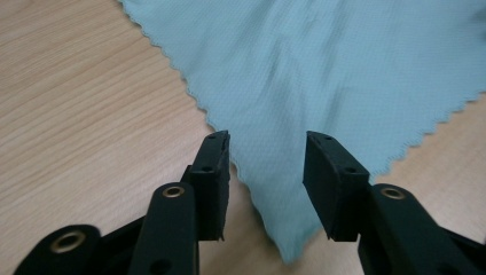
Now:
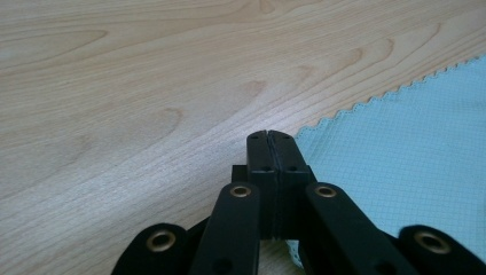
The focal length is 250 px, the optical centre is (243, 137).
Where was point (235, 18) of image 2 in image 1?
out of view
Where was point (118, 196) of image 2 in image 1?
[48, 17]
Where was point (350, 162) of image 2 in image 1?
out of view
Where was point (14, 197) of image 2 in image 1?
out of view
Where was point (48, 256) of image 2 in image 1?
[14, 38]
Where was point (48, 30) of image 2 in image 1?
out of view
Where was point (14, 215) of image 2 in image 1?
out of view
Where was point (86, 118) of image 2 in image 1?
out of view
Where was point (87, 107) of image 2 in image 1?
out of view
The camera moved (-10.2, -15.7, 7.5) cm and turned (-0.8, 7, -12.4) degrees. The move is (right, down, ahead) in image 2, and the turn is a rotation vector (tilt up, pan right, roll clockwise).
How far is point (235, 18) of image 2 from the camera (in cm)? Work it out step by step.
In image 1: out of view, so can't triangulate
Estimated depth ~ 16.4 cm
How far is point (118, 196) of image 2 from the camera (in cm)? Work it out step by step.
In image 1: (48, 17)
Lens distortion: small
With the camera's turn undone = (48, 17) rotated by (0.8, -7, 12.4) degrees = (28, -48)
Disparity in y = -48 - 196 = -244 px
Pixels from centre = -48 - 137 = -185 px
Depth = (focal length * move down - pixels from centre * move ahead) / disparity = (250 * (-15.7) - (-185) * 7.5) / (-244) = (-3925 - (-1387.5)) / (-244) = -2537.5 / (-244) = 10.4 cm
